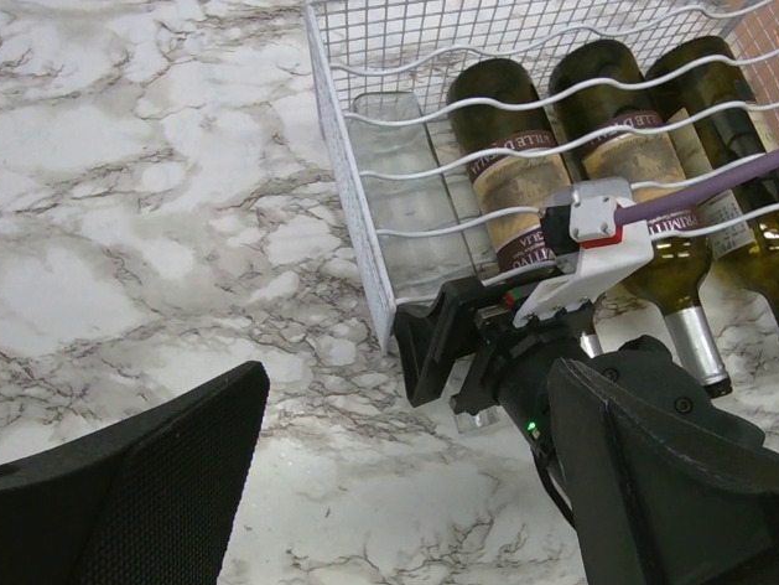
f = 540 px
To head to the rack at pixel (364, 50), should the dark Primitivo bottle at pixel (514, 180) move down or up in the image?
Up.
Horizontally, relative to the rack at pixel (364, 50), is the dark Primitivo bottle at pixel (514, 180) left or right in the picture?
Right.
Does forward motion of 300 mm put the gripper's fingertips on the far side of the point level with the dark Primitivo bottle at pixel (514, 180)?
Yes.
